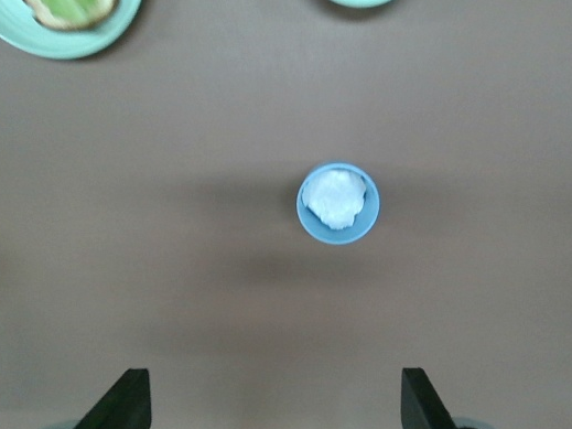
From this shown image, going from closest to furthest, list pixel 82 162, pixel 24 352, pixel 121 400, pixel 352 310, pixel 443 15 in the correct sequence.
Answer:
pixel 121 400 < pixel 443 15 < pixel 82 162 < pixel 352 310 < pixel 24 352

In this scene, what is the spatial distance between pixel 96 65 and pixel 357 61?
0.29 m

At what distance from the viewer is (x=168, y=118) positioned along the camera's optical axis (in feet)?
1.63

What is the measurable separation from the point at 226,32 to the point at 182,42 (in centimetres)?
5.0

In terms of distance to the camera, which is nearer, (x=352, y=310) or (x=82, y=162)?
(x=82, y=162)

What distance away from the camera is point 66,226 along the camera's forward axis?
0.54 metres

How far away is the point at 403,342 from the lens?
561mm

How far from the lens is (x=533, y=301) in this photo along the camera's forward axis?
21.17 inches

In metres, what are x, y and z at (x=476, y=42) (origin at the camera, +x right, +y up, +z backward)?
(0.210, 0.189, -0.459)

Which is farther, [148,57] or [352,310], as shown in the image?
[352,310]

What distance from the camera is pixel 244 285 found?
0.55m

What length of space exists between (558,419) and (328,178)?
1.613 feet

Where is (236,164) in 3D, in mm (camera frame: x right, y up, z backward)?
(-58, 58, -507)

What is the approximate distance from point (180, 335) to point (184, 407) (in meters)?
0.11

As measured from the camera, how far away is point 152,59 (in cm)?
47.9

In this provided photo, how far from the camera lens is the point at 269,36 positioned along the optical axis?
46.8 cm

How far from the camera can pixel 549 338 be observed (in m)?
0.55

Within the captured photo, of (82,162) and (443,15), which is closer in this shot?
(443,15)

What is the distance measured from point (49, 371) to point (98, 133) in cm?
33.8

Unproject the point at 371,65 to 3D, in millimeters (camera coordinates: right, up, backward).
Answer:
(96, 165, -471)

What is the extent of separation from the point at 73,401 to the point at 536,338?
642 millimetres

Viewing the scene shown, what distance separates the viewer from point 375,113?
1.590 ft

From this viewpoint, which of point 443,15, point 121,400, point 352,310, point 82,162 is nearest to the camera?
point 121,400
